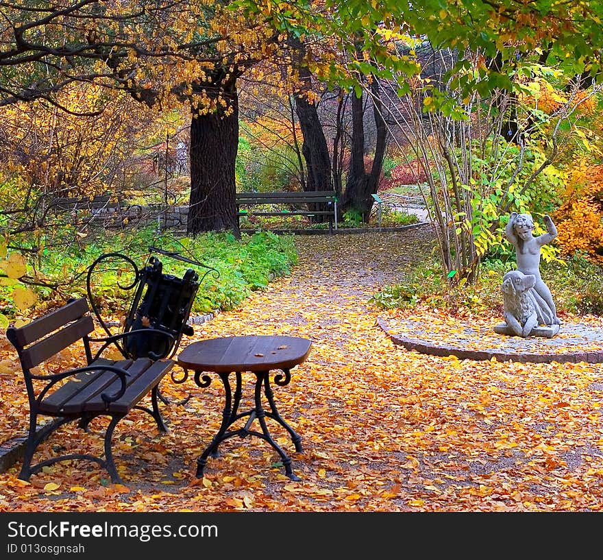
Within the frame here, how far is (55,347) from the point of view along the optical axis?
14.1 feet

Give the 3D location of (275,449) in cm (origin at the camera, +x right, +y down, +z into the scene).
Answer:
(-14, 93, 430)

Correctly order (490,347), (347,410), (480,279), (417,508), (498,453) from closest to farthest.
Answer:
(417,508) < (498,453) < (347,410) < (490,347) < (480,279)

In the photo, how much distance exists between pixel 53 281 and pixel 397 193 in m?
25.3

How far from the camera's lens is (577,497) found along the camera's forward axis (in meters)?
3.93

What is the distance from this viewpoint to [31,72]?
11453 mm

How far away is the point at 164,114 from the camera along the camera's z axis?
1338 centimetres

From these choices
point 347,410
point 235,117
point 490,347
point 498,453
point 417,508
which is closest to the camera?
point 417,508

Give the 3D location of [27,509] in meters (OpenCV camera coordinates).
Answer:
(-1.21, 1.01, 3.47)

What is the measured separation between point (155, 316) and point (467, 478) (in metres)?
2.51

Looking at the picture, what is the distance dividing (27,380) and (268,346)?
1284mm

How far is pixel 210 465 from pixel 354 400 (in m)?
1.93

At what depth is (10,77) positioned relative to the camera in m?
10.9

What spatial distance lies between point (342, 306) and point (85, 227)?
16.9ft

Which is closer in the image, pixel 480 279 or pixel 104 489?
pixel 104 489

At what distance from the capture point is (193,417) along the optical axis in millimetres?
5449

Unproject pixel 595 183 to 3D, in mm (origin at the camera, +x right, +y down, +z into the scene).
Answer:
(4667, -1536, 12492)

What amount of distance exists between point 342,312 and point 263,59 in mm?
3500

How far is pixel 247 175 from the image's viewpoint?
26.4 metres

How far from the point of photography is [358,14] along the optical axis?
620 cm

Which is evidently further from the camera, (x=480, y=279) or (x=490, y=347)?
(x=480, y=279)

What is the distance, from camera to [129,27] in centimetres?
891

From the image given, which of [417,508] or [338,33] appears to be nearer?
[417,508]
